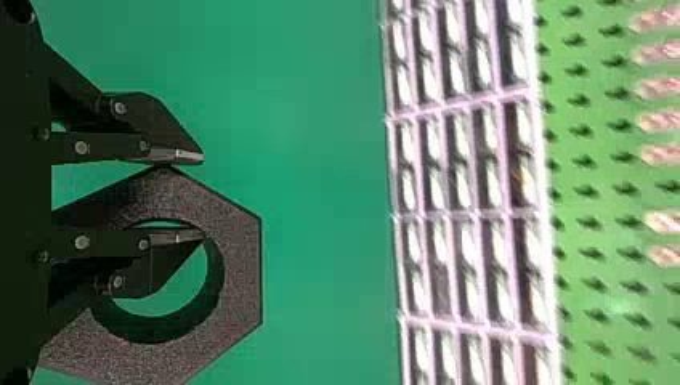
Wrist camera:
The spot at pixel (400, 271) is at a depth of 574 mm.
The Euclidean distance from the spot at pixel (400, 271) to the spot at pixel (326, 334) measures 197 mm.
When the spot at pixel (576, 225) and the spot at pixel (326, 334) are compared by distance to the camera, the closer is the spot at pixel (326, 334).
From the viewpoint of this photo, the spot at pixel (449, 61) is 523 mm away.
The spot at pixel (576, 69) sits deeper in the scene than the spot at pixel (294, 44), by 161 mm.
